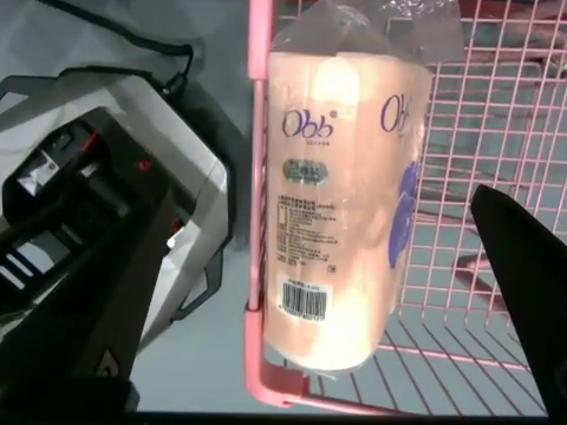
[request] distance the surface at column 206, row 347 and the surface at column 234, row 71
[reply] roughly 69.4 cm
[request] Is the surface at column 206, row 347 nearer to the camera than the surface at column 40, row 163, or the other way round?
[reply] the surface at column 40, row 163
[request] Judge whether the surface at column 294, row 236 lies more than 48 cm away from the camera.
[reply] no
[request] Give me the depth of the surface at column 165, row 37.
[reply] roughly 85.3 cm
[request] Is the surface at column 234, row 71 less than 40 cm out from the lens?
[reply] no
